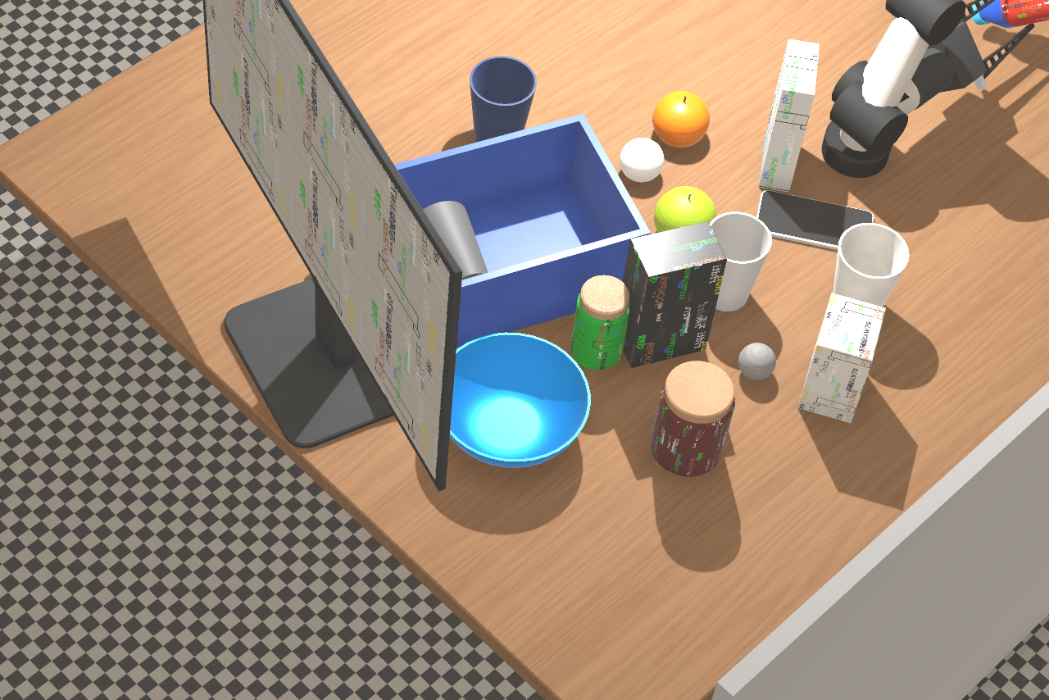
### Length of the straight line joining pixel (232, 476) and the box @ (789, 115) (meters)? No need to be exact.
Taking depth into account, pixel (232, 476) and the box @ (789, 115) are 1.0m apart.

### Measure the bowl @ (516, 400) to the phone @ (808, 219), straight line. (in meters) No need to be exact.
The phone @ (808, 219) lies at a distance from the bowl @ (516, 400) of about 0.5m.

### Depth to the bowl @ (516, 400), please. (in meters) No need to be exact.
The bowl @ (516, 400) sits 2.6m from the camera.

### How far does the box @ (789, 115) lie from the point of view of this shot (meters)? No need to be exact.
The z-distance from the camera to the box @ (789, 115) is 2.7m.

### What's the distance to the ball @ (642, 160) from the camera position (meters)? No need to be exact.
The camera depth at the ball @ (642, 160) is 2.7m.

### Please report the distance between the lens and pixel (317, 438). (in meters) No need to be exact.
Pixel (317, 438) has a depth from the camera of 2.5m.

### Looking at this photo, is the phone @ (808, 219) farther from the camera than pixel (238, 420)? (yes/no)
No

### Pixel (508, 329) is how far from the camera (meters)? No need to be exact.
The distance from the camera to pixel (508, 329) is 2.6m.

